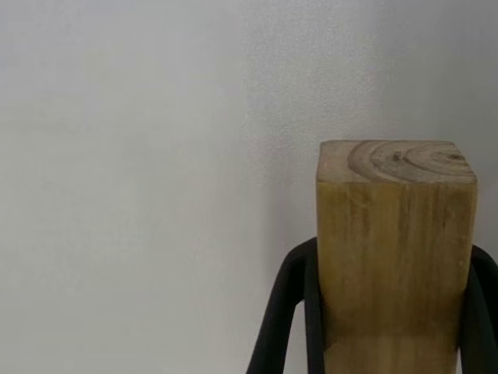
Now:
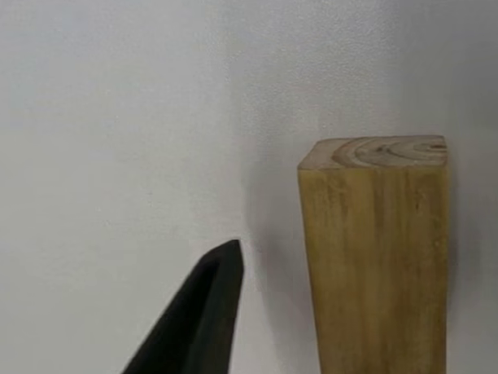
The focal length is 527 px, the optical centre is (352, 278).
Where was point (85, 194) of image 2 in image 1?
[107, 219]
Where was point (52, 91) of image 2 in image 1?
[86, 122]
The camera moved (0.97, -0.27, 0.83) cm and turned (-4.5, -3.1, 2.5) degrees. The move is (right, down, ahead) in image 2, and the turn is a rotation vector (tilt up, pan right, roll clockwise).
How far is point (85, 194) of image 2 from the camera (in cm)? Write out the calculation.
Same point in image 1: (107, 219)
Lens distortion: small
With the camera's turn undone = (107, 219) rotated by (4.5, 3.1, -2.5) degrees = (135, 189)
Disparity in x = 135 - 85 = 50 px
Pixels from centre = 135 - 352 = -217 px
Depth = (focal length × move right - pixels from centre × move ahead) / disparity = (527 × 0.97 - (-217) × 0.83) / 50 = (511.19 - (-180.11)) / 50 = 691.3 / 50 = 13.8 cm
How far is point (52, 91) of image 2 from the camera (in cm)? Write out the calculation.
Same point in image 1: (86, 122)
Lens distortion: small
With the camera's turn undone = (86, 122) rotated by (4.5, 3.1, -2.5) degrees = (107, 92)
Disparity in x = 107 - 52 = 55 px
Pixels from centre = 107 - 352 = -245 px
Depth = (focal length × move right - pixels from centre × move ahead) / disparity = (527 × 0.97 - (-245) × 0.83) / 55 = (511.19 - (-203.35)) / 55 = 714.54 / 55 = 13.0 cm
